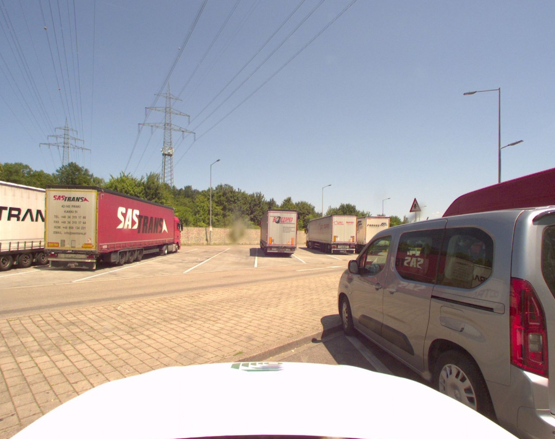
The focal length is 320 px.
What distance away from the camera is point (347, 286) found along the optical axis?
521 centimetres

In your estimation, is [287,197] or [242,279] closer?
[242,279]

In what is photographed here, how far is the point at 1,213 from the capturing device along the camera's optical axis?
527 inches

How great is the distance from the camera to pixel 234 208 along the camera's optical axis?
5631 centimetres

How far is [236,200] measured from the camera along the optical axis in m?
57.6

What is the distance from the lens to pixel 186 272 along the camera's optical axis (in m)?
15.5

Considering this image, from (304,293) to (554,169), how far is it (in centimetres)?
553

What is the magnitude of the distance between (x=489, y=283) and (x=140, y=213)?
806 inches

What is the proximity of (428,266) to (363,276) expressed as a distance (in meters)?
1.64

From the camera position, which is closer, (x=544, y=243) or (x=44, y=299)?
(x=544, y=243)

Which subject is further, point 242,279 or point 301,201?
point 301,201

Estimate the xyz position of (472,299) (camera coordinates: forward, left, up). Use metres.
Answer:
(2.42, -1.41, -0.58)

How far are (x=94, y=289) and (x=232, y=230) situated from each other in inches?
1667

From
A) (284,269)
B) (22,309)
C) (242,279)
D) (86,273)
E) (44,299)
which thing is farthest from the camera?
(284,269)

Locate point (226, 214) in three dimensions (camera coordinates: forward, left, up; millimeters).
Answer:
(55447, 9262, 781)

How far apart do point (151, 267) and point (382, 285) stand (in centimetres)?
1570

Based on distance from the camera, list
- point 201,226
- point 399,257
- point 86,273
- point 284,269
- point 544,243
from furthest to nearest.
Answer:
point 201,226 → point 284,269 → point 86,273 → point 399,257 → point 544,243

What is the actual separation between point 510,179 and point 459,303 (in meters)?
4.30

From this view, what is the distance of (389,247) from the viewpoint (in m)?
3.96

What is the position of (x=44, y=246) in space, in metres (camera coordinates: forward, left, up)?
(16.19, 12.67, -1.44)

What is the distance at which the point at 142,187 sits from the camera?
42.7 metres

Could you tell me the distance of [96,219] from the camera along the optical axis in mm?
14314

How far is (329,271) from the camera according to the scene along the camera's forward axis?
603 inches
